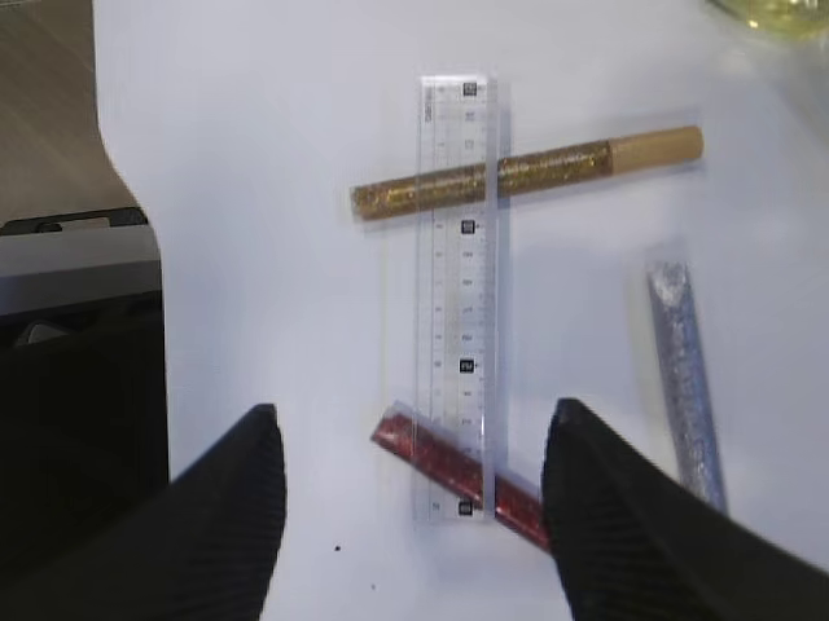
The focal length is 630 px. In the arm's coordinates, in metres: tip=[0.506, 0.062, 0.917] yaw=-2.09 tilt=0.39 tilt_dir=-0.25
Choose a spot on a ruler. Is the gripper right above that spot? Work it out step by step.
Ruler: pixel (457, 290)
Spot straight below the gripper: (440, 335)
Error right in the picture ≈ 0.007 m
Error up in the picture ≈ 0.018 m
Picture right, in the arm's axes = (cos(yaw), sin(yaw)) = (cos(-2.09), sin(-2.09)) = (-0.496, -0.868)
Picture up, in the arm's axes = (-sin(yaw), cos(yaw)) = (0.868, -0.496)
Move = error right · picture right + error up · picture up = 0.007 · (-0.496, -0.868) + 0.018 · (0.868, -0.496) = (0.012, -0.015) m
Target = tip + move = (0.506, 0.062) + (0.012, -0.015) = (0.518, 0.047) m
Length of the move = √(0.012² + (-0.015)²) = 0.019 m
Lined up (within 0.02 m)? 0.019 < 0.02, so yes
